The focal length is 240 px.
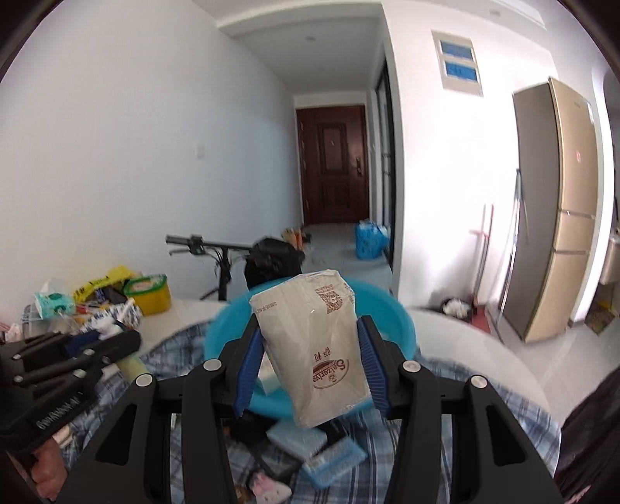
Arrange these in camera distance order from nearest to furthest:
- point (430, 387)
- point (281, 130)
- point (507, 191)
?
point (430, 387), point (507, 191), point (281, 130)

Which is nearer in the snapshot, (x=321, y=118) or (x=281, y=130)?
(x=281, y=130)

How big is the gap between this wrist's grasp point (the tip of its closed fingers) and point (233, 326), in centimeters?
34.0

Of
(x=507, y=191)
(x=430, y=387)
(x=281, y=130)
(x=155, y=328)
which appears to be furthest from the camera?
(x=281, y=130)

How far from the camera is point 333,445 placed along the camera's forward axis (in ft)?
0.788

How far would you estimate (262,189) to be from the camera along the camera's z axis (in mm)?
2403

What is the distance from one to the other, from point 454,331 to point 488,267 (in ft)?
4.717

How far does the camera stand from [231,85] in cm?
150.4

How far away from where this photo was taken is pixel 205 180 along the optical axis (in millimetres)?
1396

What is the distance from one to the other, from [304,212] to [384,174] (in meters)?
1.857

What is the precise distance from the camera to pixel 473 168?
1.224 m

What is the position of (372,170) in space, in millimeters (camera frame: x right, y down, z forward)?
(989, -1387, 3455)

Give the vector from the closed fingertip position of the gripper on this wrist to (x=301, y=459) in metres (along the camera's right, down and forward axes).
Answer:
(-0.010, 0.210, 0.088)

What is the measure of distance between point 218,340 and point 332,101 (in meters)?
4.281

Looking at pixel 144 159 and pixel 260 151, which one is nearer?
pixel 144 159

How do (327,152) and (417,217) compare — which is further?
(327,152)

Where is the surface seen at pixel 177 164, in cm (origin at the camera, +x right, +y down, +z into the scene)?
(-72.6, -52.3, 110.0)

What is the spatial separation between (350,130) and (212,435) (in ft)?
14.111

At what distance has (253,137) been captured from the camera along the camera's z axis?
2070 millimetres

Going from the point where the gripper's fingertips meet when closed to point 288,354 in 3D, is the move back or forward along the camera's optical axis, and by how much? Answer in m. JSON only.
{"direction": "back", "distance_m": 0.024}

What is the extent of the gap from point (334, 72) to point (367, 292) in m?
3.330

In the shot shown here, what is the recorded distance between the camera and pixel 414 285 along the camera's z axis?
1.624 m

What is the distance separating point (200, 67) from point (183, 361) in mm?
1697

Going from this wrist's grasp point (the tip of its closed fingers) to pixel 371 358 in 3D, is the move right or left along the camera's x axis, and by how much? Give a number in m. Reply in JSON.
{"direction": "right", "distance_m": 0.025}

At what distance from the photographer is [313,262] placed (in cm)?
282.2

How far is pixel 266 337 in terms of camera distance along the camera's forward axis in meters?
0.108

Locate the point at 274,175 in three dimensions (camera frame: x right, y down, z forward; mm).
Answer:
(-422, -1017, 2755)
